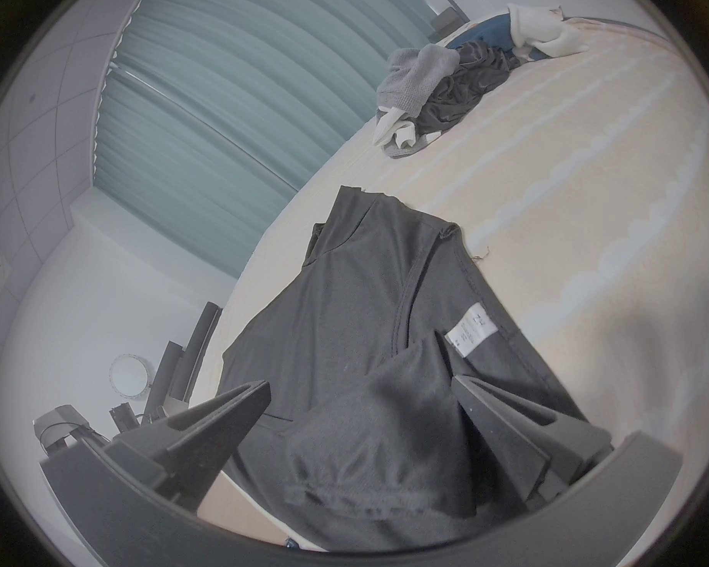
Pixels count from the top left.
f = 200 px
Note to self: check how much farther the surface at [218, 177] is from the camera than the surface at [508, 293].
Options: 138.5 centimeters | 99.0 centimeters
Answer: 138.5 centimeters
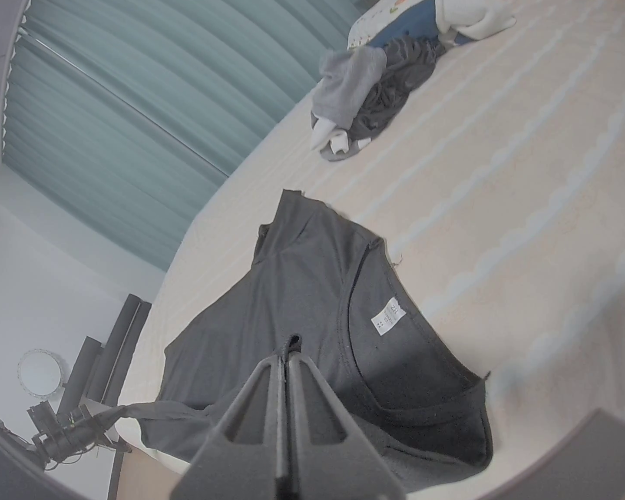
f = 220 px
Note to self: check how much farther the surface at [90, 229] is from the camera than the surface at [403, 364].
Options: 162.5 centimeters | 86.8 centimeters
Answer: 162.5 centimeters
